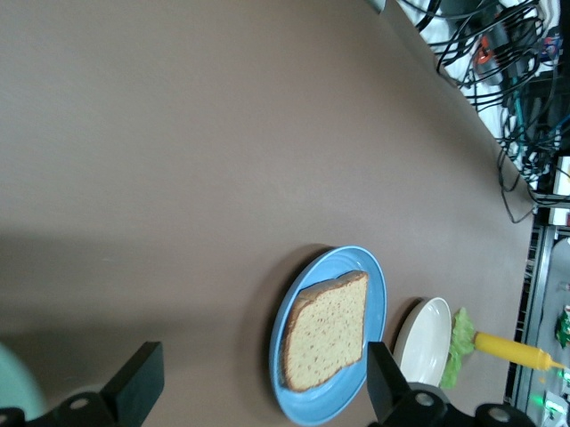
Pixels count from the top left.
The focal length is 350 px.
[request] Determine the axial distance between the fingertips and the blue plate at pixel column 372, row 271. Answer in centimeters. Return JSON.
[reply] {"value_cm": 27.1}
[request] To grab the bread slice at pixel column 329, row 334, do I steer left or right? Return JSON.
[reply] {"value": "right"}
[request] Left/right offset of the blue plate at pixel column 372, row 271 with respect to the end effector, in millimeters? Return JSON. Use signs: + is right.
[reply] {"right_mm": 117}
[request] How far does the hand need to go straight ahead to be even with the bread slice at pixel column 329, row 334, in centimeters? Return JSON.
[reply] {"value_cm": 20.2}
